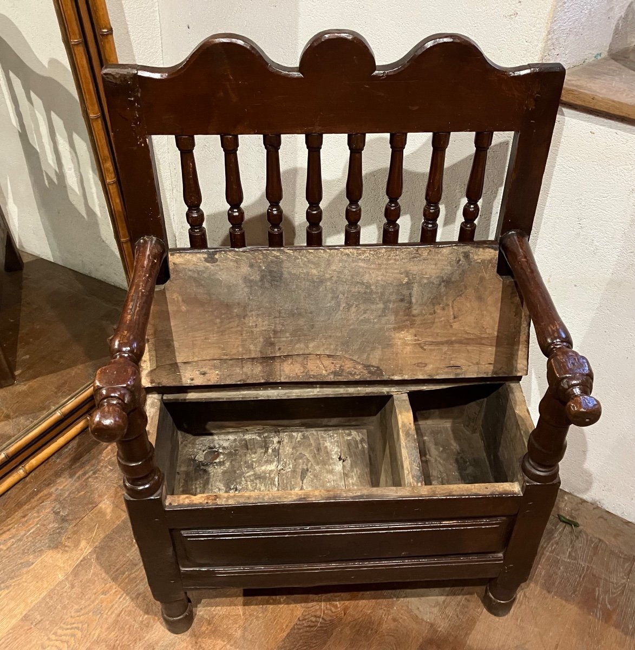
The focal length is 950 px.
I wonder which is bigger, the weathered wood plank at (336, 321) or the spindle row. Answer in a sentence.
Comparing the weathered wood plank at (336, 321) with the spindle row by longest dimension, the larger is the weathered wood plank.
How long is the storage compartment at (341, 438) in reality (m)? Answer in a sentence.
The real-world length of the storage compartment at (341, 438) comes to approximately 0.74 m.
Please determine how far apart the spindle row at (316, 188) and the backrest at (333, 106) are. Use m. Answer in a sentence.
The real-world distance between the spindle row at (316, 188) and the backrest at (333, 106) is approximately 0.17 m.
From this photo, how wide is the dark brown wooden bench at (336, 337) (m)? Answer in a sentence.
The real-world width of the dark brown wooden bench at (336, 337) is close to 0.80 m.
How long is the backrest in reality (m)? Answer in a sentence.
Taking its longest dimension, the backrest measures about 0.73 m.
